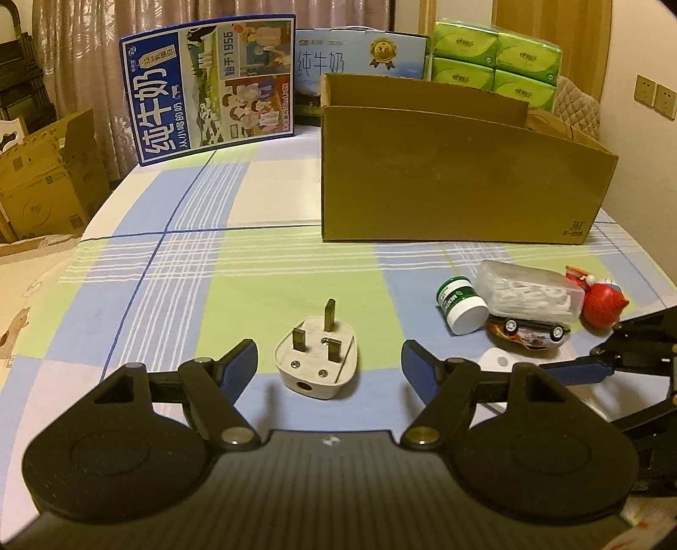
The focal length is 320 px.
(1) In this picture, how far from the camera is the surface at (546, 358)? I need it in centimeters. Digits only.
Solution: 19.3
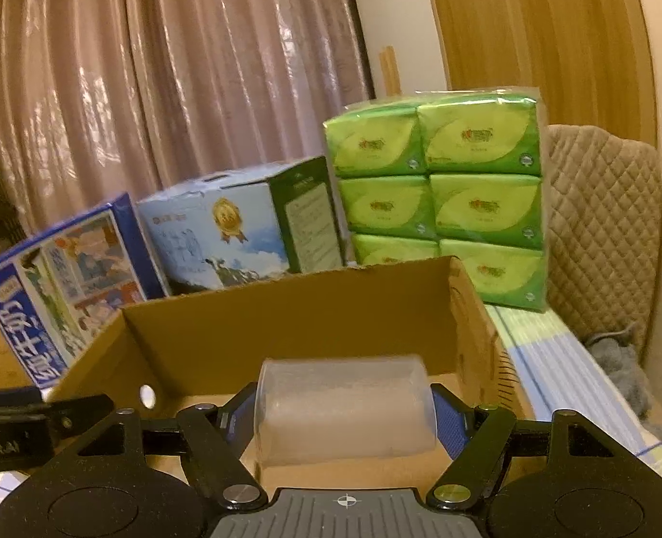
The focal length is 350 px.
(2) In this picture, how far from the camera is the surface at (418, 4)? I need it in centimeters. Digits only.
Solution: 49.6
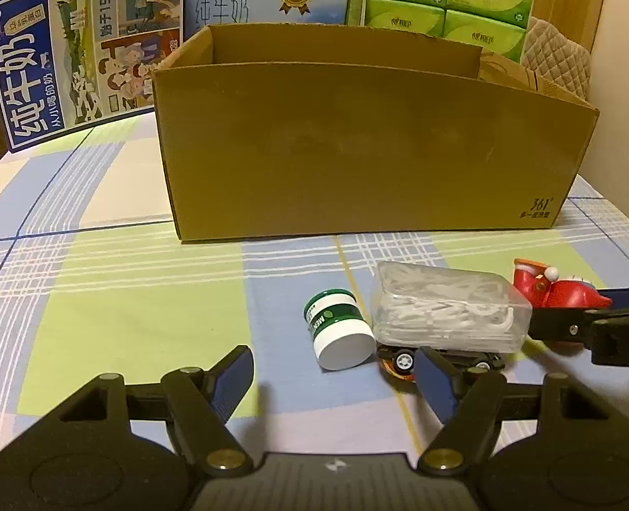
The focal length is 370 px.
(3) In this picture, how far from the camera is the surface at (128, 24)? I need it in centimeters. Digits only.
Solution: 36.3
